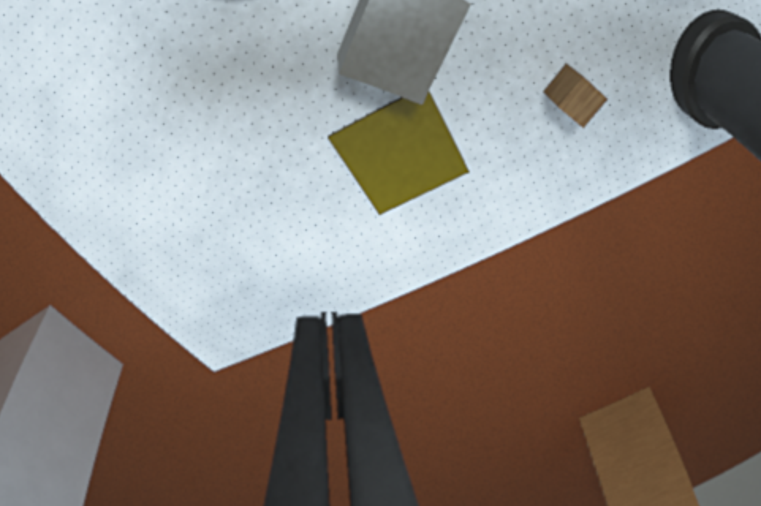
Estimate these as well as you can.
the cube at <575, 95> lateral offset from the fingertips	Right 0.156m
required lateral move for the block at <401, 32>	Right
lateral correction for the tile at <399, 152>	Right 0.053m
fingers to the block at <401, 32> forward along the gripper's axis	0.164m
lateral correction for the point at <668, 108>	Right 0.257m
